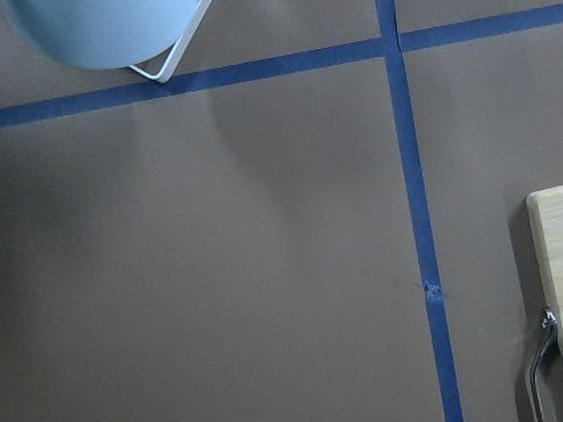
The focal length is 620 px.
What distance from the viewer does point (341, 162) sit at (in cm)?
33.0

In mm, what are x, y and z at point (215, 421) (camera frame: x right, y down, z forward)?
(-36, 116, 341)

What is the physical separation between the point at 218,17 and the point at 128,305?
0.162 meters

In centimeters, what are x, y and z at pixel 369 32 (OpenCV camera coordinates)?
(4.6, -9.4, 32.6)

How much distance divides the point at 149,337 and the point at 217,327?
38 millimetres

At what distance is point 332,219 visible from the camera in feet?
1.087

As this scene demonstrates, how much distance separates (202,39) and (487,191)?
17.2 centimetres

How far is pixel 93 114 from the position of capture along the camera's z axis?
343 mm

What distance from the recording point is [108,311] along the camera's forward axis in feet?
1.133

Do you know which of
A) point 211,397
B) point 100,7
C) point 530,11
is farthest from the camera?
point 211,397

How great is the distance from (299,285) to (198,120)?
10.4cm

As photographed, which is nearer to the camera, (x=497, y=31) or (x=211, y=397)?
(x=497, y=31)

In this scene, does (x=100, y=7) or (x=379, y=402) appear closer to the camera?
(x=100, y=7)

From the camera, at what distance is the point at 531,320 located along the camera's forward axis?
0.322 metres

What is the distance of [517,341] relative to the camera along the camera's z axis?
323 millimetres

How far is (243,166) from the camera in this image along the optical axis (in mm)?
335

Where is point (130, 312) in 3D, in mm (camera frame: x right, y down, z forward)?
(-82, 56, 344)

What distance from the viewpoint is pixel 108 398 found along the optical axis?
13.65 inches

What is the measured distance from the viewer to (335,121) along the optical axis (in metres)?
0.329

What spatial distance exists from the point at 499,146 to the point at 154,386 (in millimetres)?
228

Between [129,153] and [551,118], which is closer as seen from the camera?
[551,118]

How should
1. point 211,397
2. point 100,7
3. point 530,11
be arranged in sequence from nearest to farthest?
point 100,7, point 530,11, point 211,397

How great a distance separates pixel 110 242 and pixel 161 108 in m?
0.077
